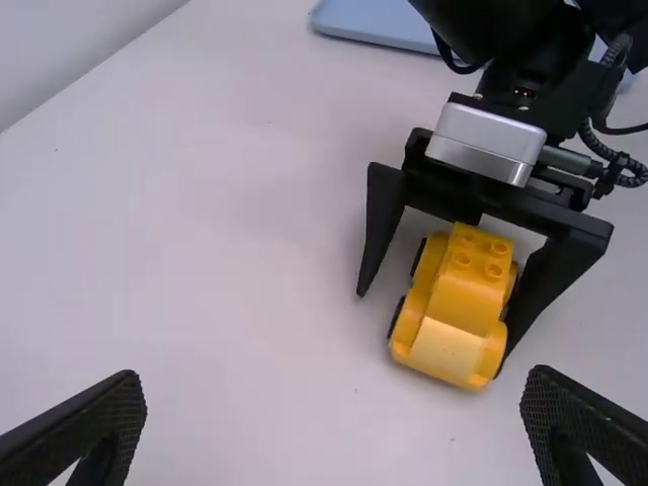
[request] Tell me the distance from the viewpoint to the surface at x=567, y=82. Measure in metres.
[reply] 0.179 metres
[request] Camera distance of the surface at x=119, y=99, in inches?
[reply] 14.8 inches
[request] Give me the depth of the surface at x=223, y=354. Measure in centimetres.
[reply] 22.4 centimetres
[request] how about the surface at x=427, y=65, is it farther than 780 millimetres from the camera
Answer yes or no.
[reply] no
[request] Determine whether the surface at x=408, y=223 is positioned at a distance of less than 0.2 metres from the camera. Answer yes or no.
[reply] no
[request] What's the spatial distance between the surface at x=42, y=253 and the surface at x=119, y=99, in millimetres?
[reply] 185 millimetres
